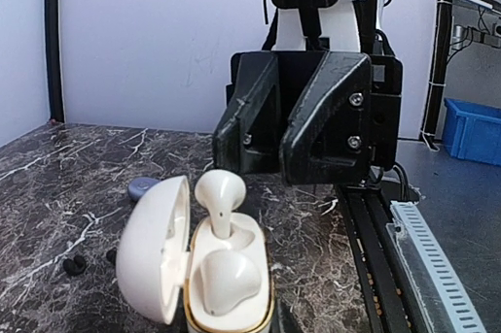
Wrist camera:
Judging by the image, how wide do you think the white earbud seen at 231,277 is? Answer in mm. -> 14 mm.
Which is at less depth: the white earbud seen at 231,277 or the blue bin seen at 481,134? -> The white earbud.
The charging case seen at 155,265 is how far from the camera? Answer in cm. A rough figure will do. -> 7 cm.
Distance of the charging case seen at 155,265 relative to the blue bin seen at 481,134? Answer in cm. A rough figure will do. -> 80 cm.
